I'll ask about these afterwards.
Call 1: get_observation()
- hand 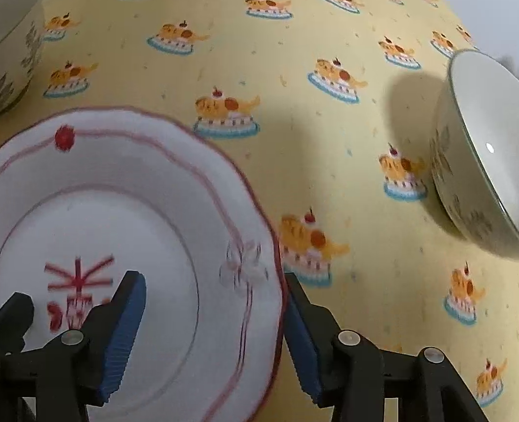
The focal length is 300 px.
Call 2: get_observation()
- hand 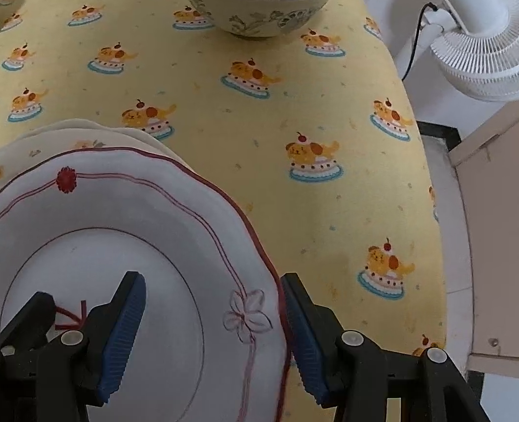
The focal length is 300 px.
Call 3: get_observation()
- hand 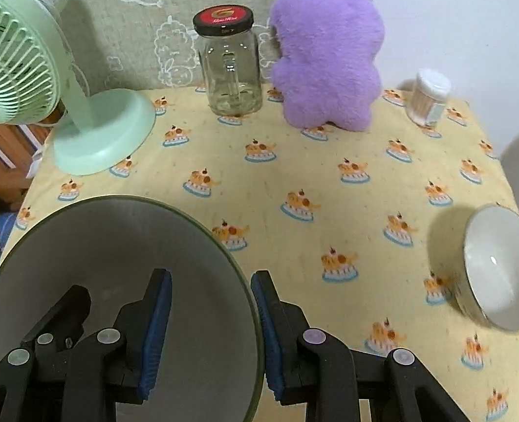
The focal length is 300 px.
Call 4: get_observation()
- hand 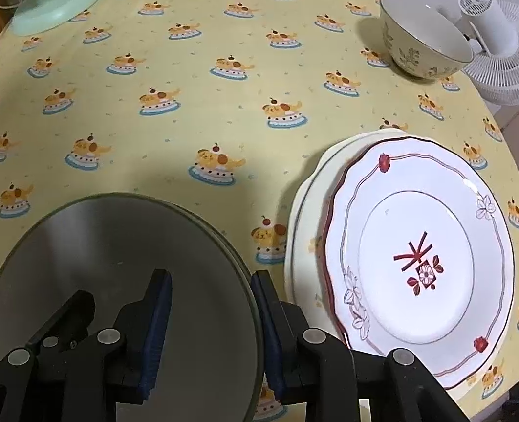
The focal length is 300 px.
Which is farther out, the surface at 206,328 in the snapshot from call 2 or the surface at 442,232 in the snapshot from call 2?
the surface at 442,232 in the snapshot from call 2
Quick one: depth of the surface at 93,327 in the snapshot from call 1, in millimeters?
74 mm
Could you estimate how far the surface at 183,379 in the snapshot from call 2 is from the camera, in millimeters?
110 mm
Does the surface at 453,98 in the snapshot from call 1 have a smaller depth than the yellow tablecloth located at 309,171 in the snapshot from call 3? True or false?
true
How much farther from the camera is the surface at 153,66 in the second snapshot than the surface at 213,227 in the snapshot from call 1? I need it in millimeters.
84 mm
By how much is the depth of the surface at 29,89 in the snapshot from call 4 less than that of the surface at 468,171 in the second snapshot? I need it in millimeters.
759 mm
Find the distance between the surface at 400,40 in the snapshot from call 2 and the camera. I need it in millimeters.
615 mm
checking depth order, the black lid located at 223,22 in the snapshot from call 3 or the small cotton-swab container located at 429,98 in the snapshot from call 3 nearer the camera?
the black lid
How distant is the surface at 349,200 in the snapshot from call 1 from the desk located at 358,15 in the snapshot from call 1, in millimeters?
184 mm
